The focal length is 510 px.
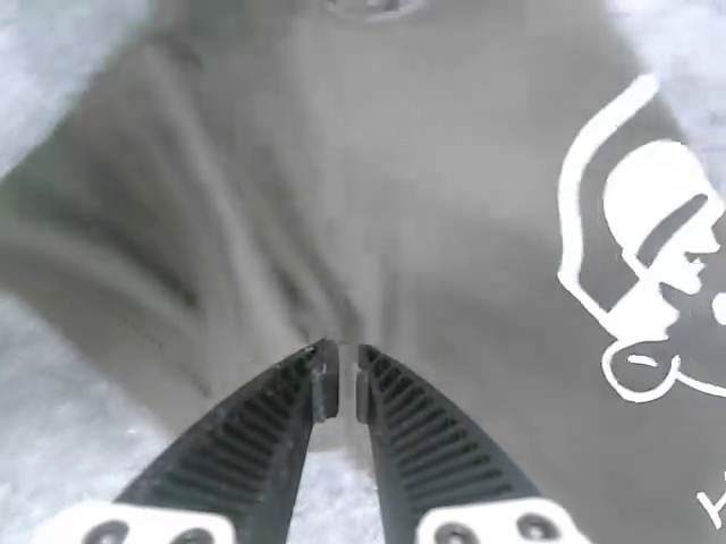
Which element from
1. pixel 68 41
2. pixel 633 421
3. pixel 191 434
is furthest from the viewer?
pixel 633 421

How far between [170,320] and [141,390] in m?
0.028

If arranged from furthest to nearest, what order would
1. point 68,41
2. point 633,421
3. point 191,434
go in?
point 633,421 > point 68,41 > point 191,434

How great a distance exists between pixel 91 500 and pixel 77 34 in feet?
0.545

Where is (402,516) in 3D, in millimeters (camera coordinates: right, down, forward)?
(7, 38, 79)

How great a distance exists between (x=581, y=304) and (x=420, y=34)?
112mm

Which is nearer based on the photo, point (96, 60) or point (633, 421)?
point (96, 60)

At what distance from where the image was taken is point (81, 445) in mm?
191

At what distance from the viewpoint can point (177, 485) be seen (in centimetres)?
8.2

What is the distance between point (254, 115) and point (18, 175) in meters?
0.080

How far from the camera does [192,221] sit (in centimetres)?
18.0

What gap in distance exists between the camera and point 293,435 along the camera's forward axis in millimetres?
101

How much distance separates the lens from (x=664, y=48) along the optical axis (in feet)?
0.571

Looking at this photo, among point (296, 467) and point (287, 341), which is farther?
point (287, 341)

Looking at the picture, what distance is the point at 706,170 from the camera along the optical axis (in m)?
0.183

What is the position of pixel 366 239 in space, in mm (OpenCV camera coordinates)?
(3, -10, 184)

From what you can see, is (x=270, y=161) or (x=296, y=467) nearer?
(x=296, y=467)

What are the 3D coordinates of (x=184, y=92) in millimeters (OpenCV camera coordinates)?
(-57, -57, 169)

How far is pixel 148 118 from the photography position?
0.170 m

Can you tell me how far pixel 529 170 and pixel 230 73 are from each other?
0.106m

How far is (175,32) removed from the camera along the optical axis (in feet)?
0.540

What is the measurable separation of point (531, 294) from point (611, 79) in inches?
3.06

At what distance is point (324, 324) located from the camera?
0.191 metres
